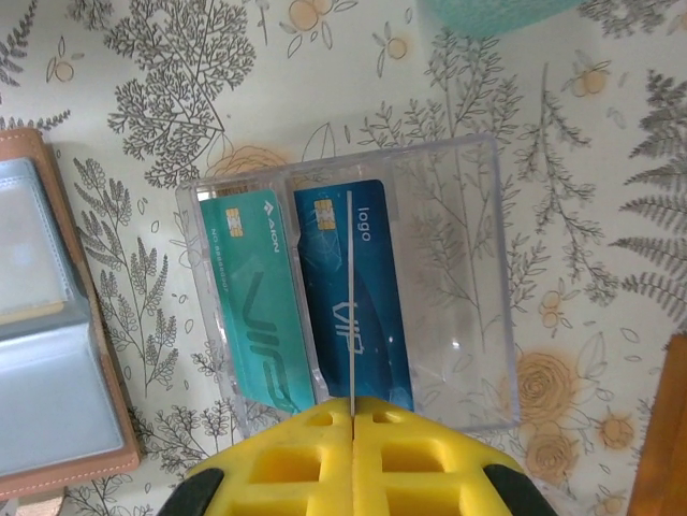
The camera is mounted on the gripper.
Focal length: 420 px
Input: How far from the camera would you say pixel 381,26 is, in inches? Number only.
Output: 7
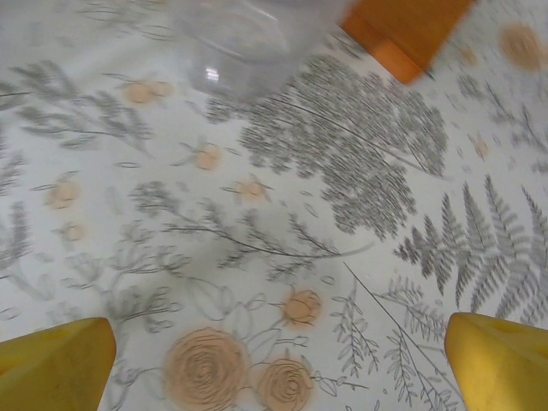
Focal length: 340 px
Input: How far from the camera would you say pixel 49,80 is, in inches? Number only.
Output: 6
